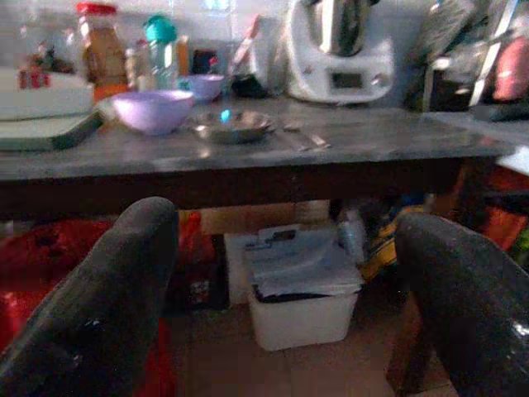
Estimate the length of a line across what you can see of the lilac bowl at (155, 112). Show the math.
Actual size ≈ 12.4 cm
Opposite edges: (117, 112), (189, 112)
Size in pixels = 189 − 117 = 72 px
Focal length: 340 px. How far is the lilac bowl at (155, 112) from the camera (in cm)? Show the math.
Distance from the camera = focal length × actual size / size in pixels = 340 × 12.4 / 72 = 58.6 cm
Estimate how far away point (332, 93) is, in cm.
88.9
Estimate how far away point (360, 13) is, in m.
0.88
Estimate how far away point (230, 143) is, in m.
0.56
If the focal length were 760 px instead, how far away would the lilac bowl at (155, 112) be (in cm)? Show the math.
Distance from the camera = focal length × actual size / size in pixels = 760 × 12.4 / 72 = 130.9 cm
